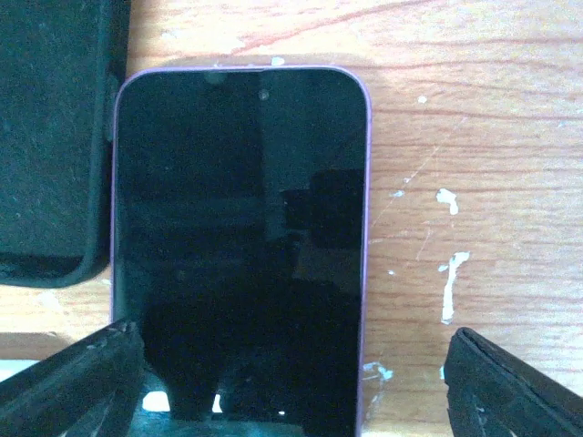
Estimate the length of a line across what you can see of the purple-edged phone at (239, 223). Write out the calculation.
Actual size ≈ 9.8 cm
Opposite edges: (234, 418), (244, 68)
Size in the image = √((244 - 234)² + (418 - 68)²) = 350 px
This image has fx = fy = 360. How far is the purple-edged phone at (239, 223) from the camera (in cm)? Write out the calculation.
Depth = focal length × actual size / size in the image = 360 × 9.8 / 350 = 10.1 cm
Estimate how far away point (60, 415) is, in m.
0.07
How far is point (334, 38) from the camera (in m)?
0.10
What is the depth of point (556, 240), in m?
0.10
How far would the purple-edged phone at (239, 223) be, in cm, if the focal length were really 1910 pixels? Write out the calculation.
Depth = focal length × actual size / size in the image = 1910 × 9.8 / 350 = 53.5 cm
